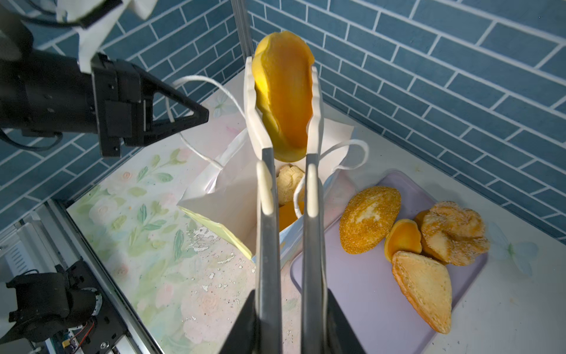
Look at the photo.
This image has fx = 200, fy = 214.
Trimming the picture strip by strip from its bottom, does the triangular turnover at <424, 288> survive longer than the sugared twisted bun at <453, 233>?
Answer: no
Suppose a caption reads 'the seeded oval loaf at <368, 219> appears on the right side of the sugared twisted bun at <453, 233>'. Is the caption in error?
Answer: yes
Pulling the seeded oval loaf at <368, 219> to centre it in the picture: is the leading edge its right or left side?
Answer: left
